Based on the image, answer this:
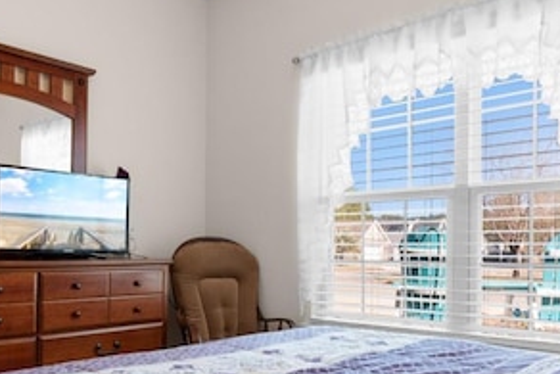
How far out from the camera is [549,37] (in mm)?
2631

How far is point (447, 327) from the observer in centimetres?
292

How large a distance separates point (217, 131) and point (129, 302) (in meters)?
1.57

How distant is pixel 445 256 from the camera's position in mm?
2992

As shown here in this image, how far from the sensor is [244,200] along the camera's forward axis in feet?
13.0

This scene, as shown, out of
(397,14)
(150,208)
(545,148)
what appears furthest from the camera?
(150,208)

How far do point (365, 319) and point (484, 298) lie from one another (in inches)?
28.7

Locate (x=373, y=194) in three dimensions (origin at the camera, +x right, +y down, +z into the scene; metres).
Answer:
(0.55, 0.06, 3.34)

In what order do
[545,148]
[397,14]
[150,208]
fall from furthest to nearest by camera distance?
1. [150,208]
2. [397,14]
3. [545,148]

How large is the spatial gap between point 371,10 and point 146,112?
5.33 feet

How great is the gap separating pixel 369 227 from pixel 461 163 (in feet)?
2.17

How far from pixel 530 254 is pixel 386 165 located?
3.10 ft

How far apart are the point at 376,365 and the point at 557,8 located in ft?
6.46

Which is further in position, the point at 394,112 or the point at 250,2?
the point at 250,2

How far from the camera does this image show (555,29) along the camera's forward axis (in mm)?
2628

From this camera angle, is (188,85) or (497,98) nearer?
(497,98)

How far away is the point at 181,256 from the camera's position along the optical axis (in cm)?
365

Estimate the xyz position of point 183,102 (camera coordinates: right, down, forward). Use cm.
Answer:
(-70, -60, 415)

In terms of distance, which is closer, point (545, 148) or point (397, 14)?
point (545, 148)

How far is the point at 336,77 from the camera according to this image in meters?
3.45

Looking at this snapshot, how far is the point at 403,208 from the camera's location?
10.5 feet

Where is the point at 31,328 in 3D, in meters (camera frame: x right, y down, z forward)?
(-1.21, 0.70, 2.69)

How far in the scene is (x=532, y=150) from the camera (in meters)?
2.74
